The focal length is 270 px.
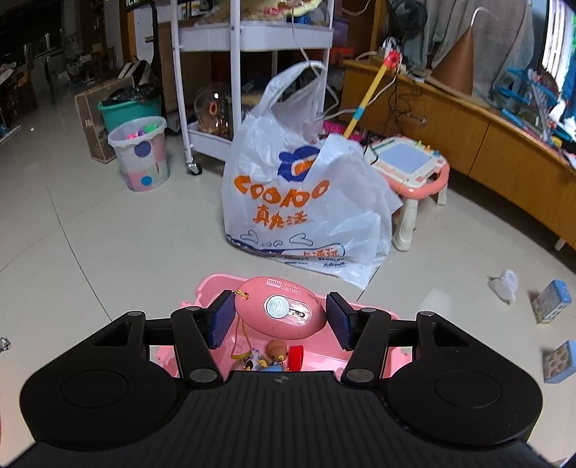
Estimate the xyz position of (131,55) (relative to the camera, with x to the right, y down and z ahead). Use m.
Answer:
(-1.608, -1.927, 2.071)

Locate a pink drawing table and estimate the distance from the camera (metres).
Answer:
(414, 173), 0.585 metres

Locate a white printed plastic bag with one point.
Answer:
(306, 202)

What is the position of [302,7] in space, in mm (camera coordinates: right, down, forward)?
(53, -549, 471)

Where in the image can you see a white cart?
(258, 38)

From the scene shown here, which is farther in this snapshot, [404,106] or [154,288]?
[404,106]

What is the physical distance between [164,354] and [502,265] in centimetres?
84.1

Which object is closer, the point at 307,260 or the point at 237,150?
the point at 237,150

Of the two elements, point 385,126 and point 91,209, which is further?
point 385,126

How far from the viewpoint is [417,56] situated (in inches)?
31.56

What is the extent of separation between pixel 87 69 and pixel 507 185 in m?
4.497

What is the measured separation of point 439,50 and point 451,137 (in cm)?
45.1

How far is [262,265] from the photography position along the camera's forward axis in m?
0.563

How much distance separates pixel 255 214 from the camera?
506 mm

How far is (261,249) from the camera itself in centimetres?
54.2

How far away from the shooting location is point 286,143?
0.476 meters

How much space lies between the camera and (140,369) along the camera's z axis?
0.057 metres

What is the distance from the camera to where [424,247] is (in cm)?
61.6

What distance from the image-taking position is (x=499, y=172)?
2.039ft

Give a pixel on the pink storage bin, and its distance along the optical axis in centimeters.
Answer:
(209, 284), 34.1 centimeters

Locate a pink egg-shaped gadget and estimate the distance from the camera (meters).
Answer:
(279,311), 0.136 meters

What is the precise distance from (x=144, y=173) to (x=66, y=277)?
0.369m
